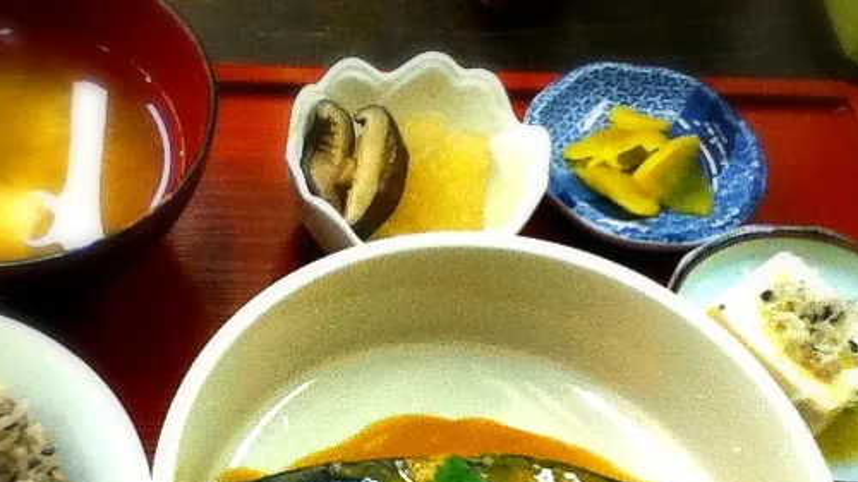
Query: What's the range from the camera to the scalloped white dish at (459, 114), in mm? Just the number.
Result: 584
Query: How far off is the small blue and white plate at (687, 117) from whoever took this picture, in mm? Just the number.
Result: 609
Query: Quick check: how far is the scalloped white dish at (459, 114) from the small blue and white plate at (687, 117), in mm? Just the number.
Result: 88
Query: Camera distance of the spot at (699, 400), in mm? Just the number.
Result: 495
Query: Please report the distance between the lens and the spot at (16, 277). (Unit: mm) Just the number.
Result: 486
